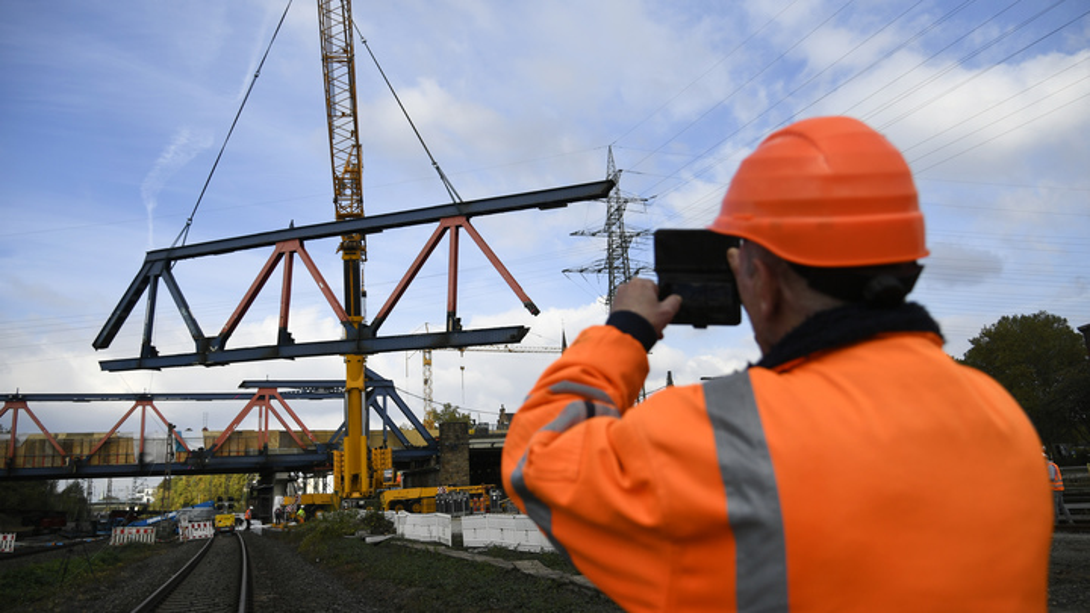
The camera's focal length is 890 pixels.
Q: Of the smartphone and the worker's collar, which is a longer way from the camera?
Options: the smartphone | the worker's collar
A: the smartphone
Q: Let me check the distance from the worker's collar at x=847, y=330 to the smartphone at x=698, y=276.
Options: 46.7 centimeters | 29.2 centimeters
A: 29.2 centimeters
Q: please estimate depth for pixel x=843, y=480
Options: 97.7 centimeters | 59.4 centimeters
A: 97.7 centimeters
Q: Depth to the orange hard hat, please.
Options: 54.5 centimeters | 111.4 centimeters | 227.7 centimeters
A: 111.4 centimeters
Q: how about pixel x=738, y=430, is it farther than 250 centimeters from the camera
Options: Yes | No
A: No
